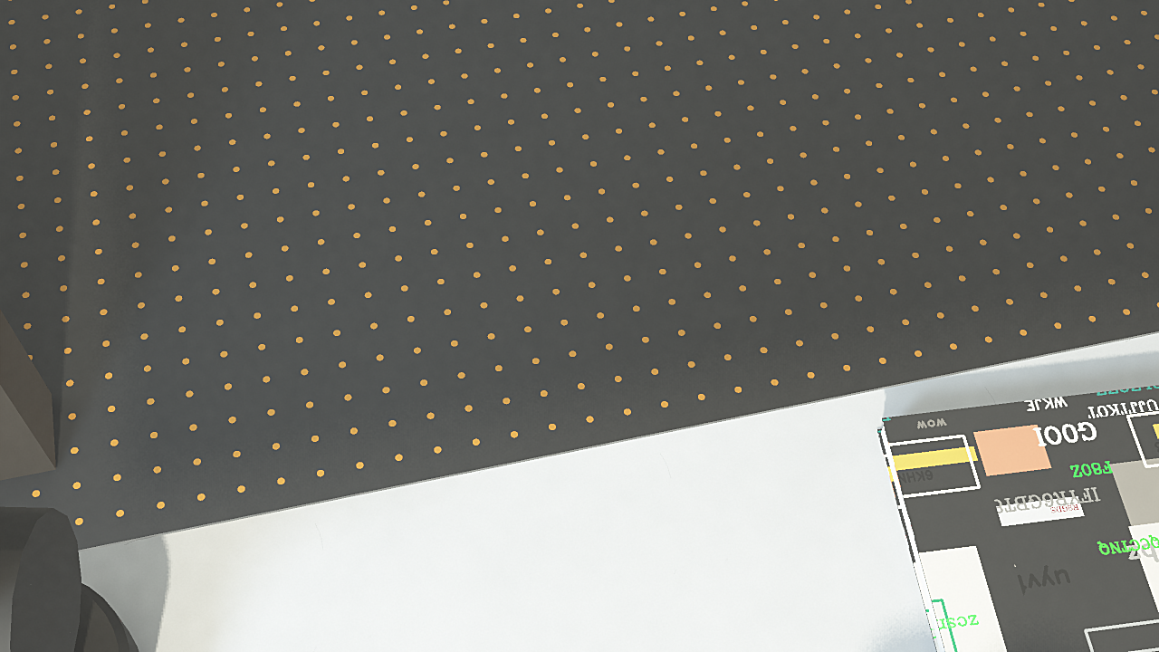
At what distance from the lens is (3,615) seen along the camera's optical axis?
1.825 feet

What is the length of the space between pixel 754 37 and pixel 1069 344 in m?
0.585

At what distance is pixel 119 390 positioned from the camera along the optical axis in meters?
1.716

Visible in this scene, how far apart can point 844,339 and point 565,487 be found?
1.054m

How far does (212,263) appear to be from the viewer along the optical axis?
71.16 inches

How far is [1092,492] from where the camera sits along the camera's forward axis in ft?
2.470

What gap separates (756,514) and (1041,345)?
3.639 ft

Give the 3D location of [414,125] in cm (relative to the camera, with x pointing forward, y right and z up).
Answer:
(192.1, -21.2, 25.8)

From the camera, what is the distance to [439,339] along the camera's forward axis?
1.758 m

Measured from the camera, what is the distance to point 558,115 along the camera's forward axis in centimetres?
193.3

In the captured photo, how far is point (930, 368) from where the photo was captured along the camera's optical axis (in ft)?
5.737

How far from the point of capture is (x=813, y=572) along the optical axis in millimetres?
743

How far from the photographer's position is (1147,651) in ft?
2.331

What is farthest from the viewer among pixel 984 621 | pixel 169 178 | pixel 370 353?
pixel 169 178

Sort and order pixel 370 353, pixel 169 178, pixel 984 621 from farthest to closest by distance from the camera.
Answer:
pixel 169 178 → pixel 370 353 → pixel 984 621

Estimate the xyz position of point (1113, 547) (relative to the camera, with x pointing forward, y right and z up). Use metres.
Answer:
(0.738, 0.263, -0.109)

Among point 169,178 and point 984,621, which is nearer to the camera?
point 984,621

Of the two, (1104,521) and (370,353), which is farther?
(370,353)

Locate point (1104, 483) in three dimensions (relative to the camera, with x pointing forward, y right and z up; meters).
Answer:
(0.755, 0.265, -0.079)

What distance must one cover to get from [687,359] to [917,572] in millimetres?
1011

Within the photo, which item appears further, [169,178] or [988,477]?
[169,178]

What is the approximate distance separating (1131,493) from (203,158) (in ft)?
4.575

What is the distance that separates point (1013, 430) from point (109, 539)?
1.139 meters
